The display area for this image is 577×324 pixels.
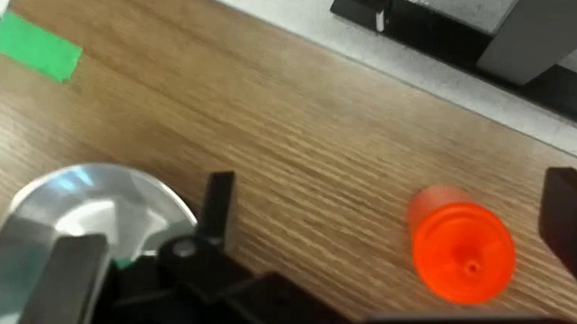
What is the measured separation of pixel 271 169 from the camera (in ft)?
1.04

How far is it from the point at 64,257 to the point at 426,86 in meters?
0.93

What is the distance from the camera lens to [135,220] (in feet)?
1.08

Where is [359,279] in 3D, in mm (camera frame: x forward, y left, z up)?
(307, -38, -63)

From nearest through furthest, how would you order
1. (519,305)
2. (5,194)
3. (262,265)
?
1. (519,305)
2. (262,265)
3. (5,194)

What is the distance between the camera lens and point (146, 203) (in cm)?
32.5

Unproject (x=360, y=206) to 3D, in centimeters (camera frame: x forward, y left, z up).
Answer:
(30.7, -3.9, -2.4)

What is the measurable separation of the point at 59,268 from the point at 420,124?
0.746ft

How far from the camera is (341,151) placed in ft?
1.01

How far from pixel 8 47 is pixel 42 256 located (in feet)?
0.43

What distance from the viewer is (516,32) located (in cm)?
68.6

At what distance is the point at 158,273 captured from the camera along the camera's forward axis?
11.3 centimetres

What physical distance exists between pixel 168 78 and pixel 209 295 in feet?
0.81

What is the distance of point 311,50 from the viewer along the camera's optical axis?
0.31 m

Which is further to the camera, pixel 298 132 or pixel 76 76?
pixel 76 76

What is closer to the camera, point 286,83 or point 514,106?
point 286,83

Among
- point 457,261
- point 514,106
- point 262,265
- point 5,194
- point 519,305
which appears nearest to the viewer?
point 457,261

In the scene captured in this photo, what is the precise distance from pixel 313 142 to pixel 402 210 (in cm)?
6.1

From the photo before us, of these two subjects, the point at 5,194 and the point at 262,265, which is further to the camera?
the point at 5,194

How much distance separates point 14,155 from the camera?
349 mm

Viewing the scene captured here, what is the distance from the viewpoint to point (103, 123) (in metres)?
0.34

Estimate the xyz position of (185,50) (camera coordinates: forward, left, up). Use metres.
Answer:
(0.327, 0.060, 0.065)
